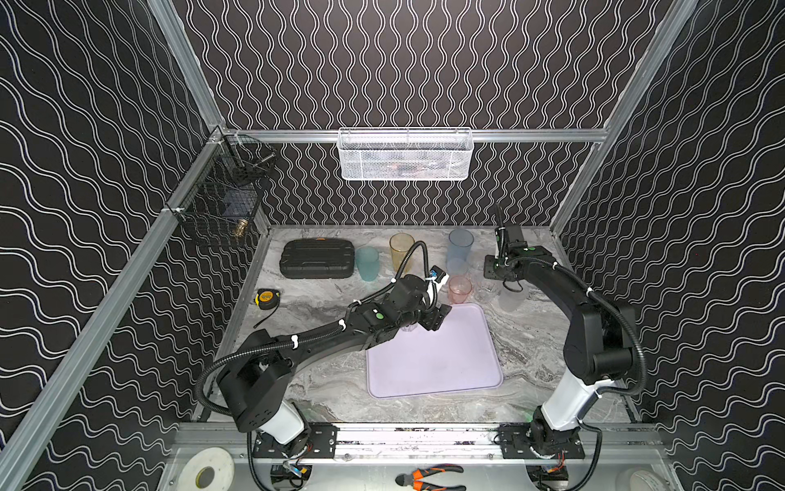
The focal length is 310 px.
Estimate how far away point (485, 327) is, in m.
0.951
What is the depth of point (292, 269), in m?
1.033
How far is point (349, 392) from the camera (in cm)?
83.8
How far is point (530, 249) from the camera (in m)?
0.698
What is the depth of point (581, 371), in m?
0.509
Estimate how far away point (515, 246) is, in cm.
74.6
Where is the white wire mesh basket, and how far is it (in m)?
(417, 159), 0.622 m
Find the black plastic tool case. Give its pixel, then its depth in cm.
(301, 258), 104.0 cm
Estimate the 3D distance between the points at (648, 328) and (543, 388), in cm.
31.0
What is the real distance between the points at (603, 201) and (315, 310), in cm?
99.7
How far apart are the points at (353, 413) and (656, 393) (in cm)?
77.7
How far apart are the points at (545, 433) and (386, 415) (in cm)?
37.5
